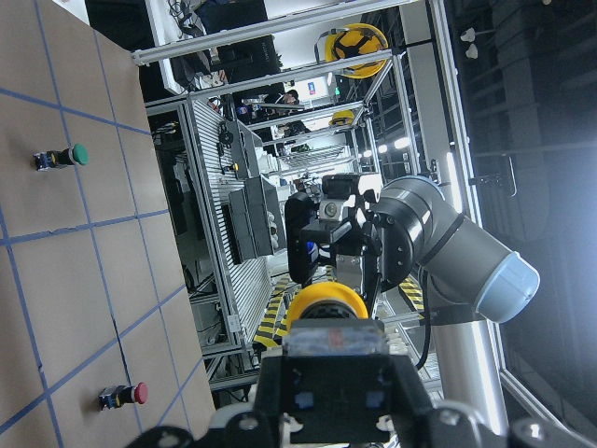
closer: pixel (447, 214) or pixel (102, 409) ... pixel (447, 214)
